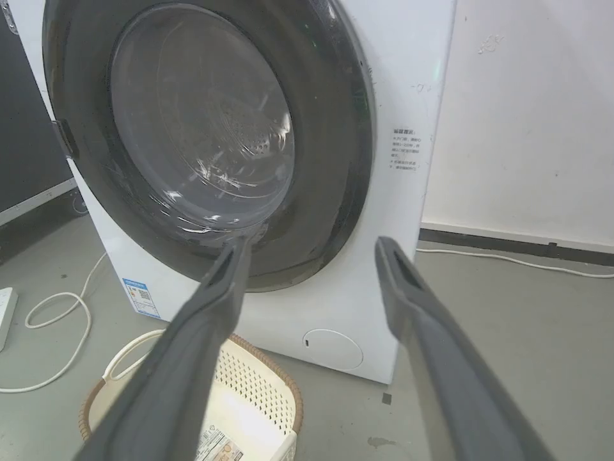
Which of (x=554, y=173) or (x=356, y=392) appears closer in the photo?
(x=356, y=392)

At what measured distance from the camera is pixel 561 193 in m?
0.81

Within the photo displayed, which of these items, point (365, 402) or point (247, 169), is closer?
point (247, 169)

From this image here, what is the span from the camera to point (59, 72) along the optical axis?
16.67 inches

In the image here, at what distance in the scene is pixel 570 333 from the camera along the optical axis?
69.1 cm

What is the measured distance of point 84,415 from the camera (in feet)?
1.40

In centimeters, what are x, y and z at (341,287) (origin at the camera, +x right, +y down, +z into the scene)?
(5.3, 9.0, 49.3)

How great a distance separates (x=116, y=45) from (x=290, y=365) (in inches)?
24.74

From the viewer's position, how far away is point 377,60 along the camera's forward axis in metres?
0.32

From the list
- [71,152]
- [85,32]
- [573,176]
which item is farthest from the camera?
[573,176]

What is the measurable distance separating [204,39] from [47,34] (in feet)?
0.73

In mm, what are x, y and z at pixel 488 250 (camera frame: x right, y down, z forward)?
(552, 59, 952)

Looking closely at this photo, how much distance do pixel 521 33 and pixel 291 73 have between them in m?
0.66

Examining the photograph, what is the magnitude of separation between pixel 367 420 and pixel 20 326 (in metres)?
0.89

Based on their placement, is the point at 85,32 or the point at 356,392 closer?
the point at 85,32

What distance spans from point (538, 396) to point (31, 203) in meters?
1.53

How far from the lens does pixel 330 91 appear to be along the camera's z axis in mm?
307

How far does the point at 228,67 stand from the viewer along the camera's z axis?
0.39 m

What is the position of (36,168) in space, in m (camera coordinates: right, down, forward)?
(-0.942, -0.217, 1.045)

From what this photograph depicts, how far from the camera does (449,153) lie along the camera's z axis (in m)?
0.86

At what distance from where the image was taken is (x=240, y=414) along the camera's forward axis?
57.4 centimetres

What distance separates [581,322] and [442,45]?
2.534 feet

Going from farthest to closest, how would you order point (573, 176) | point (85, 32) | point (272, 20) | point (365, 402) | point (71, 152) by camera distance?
point (573, 176) > point (365, 402) > point (71, 152) > point (85, 32) > point (272, 20)
